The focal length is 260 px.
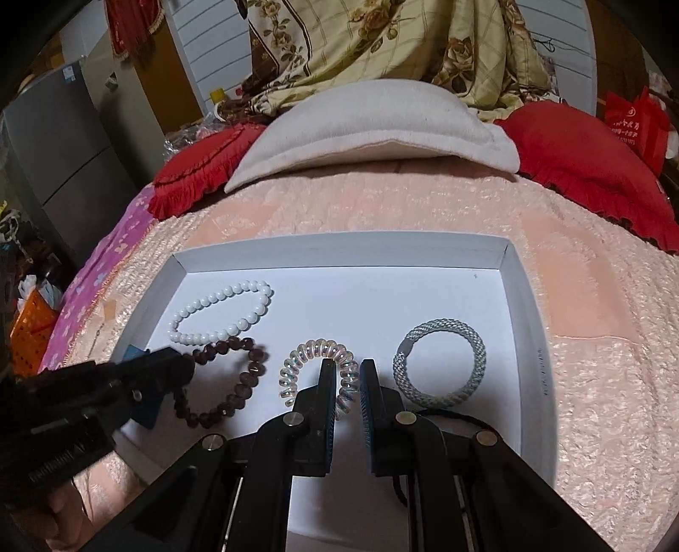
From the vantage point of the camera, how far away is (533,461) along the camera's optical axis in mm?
90

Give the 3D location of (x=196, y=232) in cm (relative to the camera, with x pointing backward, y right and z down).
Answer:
(-31.2, -19.9, -9.5)

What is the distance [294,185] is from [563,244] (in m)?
0.34

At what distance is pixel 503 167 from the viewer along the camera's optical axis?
9.09 inches

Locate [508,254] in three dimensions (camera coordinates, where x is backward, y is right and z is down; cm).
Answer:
(-16.5, 12.5, -3.6)

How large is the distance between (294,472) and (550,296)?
20.4 cm

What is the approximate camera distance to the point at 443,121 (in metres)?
0.24

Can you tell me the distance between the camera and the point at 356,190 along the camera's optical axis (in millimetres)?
298

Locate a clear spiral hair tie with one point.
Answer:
[316,367]

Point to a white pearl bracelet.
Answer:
[221, 314]

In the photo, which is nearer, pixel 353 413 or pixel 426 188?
pixel 353 413

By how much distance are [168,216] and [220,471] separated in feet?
1.74

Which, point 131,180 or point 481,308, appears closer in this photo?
point 481,308

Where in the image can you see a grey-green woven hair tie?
(439, 364)

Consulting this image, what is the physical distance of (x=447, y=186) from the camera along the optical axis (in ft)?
0.89

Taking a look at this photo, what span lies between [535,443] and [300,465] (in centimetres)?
12.1

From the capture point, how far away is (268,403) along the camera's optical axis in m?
0.16

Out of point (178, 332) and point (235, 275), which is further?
point (235, 275)

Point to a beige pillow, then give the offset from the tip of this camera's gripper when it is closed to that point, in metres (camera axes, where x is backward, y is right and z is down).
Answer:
[374, 123], offset (-0.141, 0.039, -0.258)

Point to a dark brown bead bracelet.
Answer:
(231, 382)

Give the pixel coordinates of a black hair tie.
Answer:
(458,416)

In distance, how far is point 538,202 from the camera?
0.713 ft

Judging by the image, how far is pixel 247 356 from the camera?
0.603 ft
